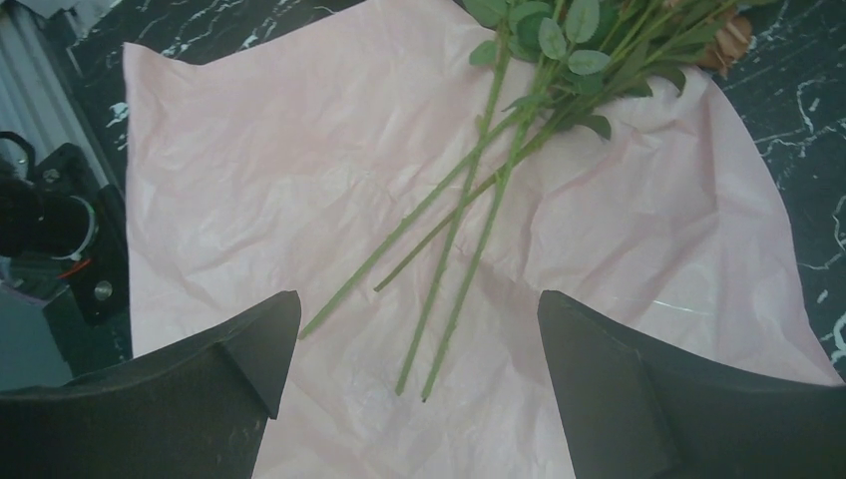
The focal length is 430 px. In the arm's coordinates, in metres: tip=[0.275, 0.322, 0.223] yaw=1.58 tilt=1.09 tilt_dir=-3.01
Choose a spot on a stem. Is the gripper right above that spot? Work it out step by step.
Stem: at (503, 59)
Going straight down, the gripper lands at: (474, 318)
Error right in the picture: about 0.033 m
Error up in the picture: about 0.210 m
Picture right, in the arm's axes = (cos(yaw), sin(yaw)) = (cos(1.58), sin(1.58)) = (-0.009, 1.000)
Picture up, in the arm's axes = (-sin(yaw), cos(yaw)) = (-1.000, -0.009)
Move = error right * picture right + error up * picture up = 0.033 * (-0.009, 1.000) + 0.210 * (-1.000, -0.009) = (-0.210, 0.031) m
Goal = tip + move = (0.275, 0.322) + (-0.210, 0.031) = (0.065, 0.353) m
Distance to move = sqrt((-0.210)^2 + 0.031^2) = 0.212 m
Lined up (within 0.02 m)? 0.212 >= 0.02, so no
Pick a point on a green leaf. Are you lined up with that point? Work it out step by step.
Green leaf: at (577, 30)
Going straight down, the gripper lands at: (474, 318)
Error right in the picture: about 0.087 m
Error up in the picture: about 0.203 m
Picture right, in the arm's axes = (cos(yaw), sin(yaw)) = (cos(1.58), sin(1.58)) = (-0.009, 1.000)
Picture up, in the arm's axes = (-sin(yaw), cos(yaw)) = (-1.000, -0.009)
Move = error right * picture right + error up * picture up = 0.087 * (-0.009, 1.000) + 0.203 * (-1.000, -0.009) = (-0.204, 0.085) m
Goal = tip + move = (0.275, 0.322) + (-0.204, 0.085) = (0.071, 0.407) m
Distance to move = sqrt((-0.204)^2 + 0.085^2) = 0.221 m
Lined up (within 0.02 m)? 0.221 >= 0.02, so no
